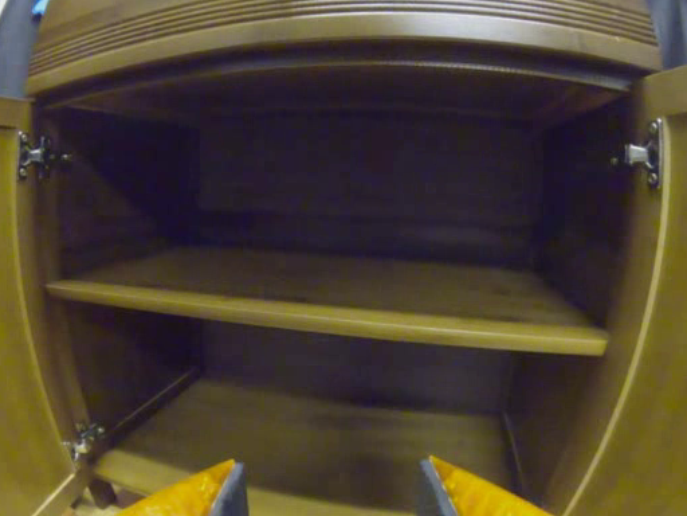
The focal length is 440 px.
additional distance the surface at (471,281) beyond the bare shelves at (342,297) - 82 mm.
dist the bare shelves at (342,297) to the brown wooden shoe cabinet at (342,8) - 270 mm.
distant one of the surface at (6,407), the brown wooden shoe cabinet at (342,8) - The surface at (6,407).
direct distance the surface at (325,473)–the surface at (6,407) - 411 mm.
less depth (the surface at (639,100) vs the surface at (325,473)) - The surface at (639,100).
